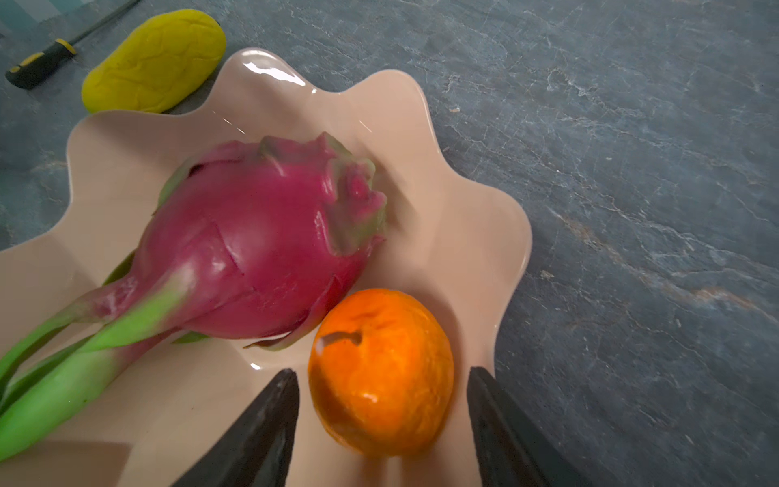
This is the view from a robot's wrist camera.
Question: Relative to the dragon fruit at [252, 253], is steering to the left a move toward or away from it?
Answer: toward

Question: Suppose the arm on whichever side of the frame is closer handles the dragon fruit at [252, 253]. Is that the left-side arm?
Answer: yes

